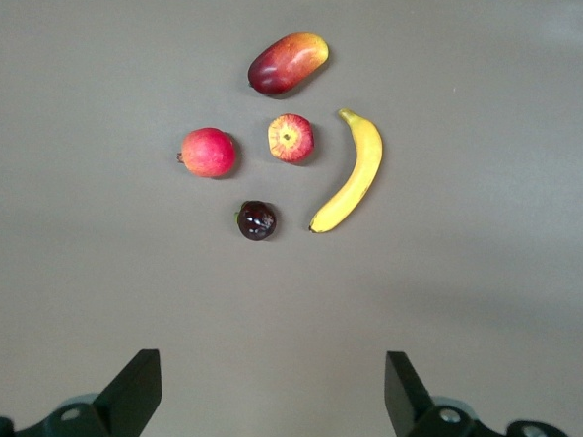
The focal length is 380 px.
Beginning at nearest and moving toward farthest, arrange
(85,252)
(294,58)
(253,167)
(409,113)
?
1. (294,58)
2. (409,113)
3. (253,167)
4. (85,252)

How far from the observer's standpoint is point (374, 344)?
612 millimetres

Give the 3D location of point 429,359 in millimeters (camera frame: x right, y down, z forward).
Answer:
(222, 226, 601)

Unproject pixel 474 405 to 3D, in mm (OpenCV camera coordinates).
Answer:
(293, 301, 597)

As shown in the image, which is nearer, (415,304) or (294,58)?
(294,58)

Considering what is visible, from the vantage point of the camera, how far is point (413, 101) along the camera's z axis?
0.570 m

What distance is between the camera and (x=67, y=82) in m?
0.645

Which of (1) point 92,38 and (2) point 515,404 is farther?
(1) point 92,38

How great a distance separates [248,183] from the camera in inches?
24.34

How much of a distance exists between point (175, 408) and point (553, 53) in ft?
2.721

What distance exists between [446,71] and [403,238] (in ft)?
0.839

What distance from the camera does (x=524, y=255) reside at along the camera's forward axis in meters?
0.566

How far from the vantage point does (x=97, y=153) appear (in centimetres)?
65.0

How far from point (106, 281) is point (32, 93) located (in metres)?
0.345

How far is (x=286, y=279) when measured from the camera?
24.55 inches

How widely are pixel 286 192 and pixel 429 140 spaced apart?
0.233 meters

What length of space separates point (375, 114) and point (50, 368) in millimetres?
735

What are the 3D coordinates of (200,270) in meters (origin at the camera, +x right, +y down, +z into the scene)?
(-0.153, 0.087, 0.644)

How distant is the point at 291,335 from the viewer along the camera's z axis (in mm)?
631

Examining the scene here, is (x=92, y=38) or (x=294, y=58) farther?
(x=92, y=38)

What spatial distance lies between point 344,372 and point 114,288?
16.61 inches

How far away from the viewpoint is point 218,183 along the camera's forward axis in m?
0.626

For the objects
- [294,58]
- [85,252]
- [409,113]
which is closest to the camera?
[294,58]
